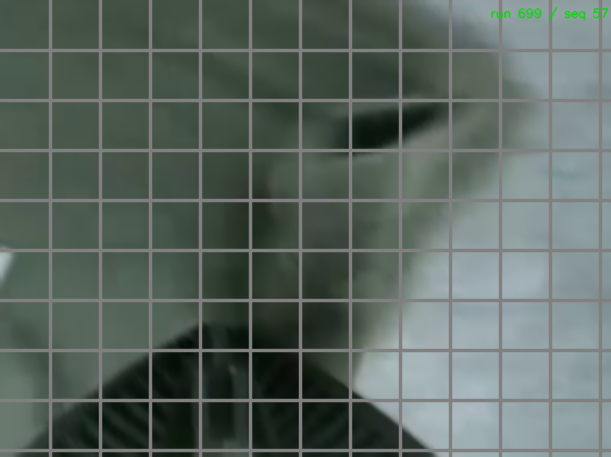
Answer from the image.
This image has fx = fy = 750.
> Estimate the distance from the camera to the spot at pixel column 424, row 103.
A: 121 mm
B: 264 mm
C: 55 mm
A
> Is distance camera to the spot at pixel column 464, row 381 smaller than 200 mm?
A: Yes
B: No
A
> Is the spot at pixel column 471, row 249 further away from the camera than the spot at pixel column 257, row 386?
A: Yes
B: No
A
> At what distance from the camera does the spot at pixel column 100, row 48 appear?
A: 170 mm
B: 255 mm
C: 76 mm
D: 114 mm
D
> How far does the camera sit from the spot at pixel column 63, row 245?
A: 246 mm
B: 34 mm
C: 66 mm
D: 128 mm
D
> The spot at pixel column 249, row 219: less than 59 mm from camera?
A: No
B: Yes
A
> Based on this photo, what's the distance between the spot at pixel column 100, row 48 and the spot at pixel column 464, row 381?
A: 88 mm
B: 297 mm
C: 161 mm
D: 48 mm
A
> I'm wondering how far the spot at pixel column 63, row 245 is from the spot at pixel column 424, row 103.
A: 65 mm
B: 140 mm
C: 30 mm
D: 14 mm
A
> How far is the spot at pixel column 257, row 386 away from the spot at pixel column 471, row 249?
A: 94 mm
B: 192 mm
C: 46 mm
C
